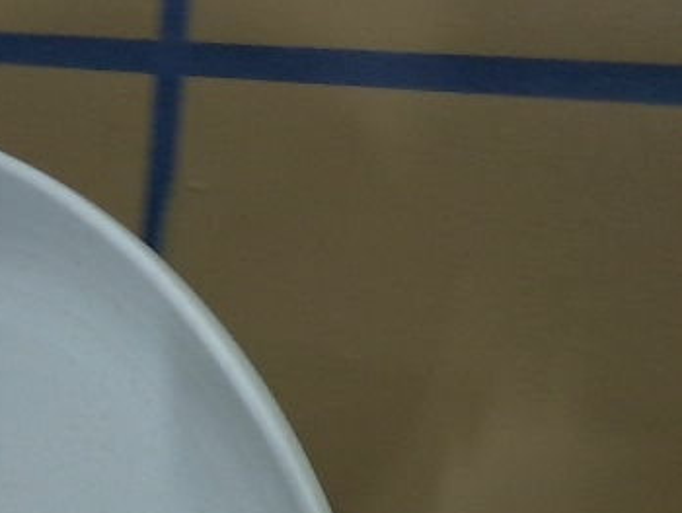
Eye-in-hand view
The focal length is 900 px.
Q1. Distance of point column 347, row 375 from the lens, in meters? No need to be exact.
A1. 0.26 meters

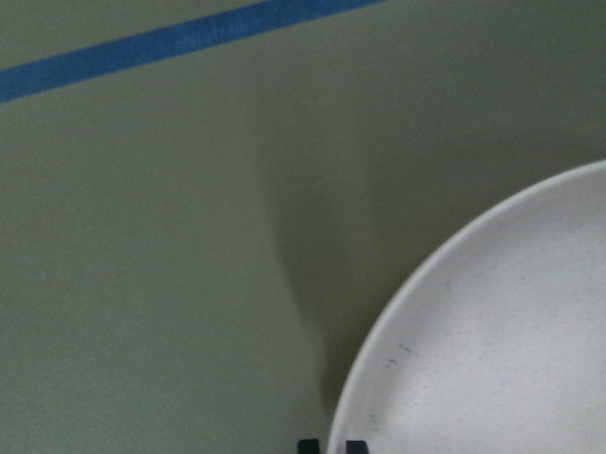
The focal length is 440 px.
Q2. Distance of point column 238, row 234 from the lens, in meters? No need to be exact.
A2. 0.16 meters

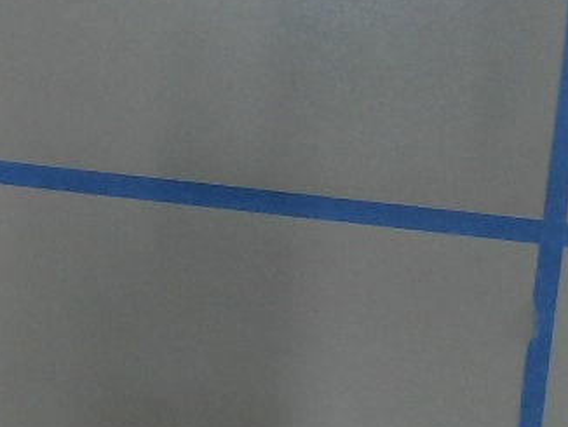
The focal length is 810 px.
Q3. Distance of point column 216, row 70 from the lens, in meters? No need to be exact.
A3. 0.35 meters

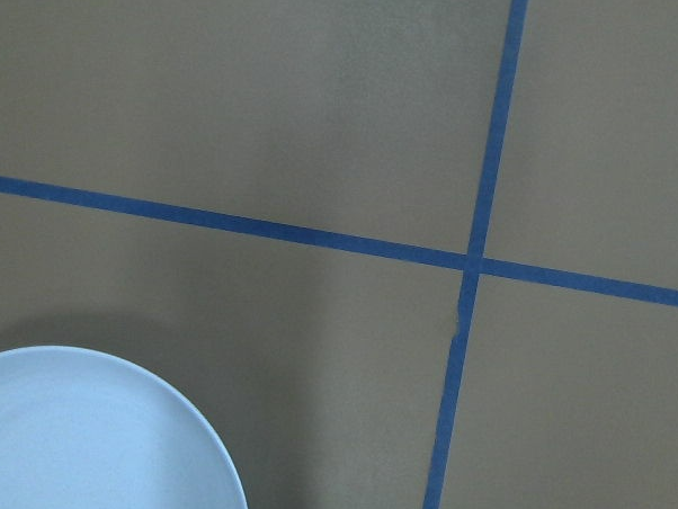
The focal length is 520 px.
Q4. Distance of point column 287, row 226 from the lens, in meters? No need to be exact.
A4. 0.32 meters

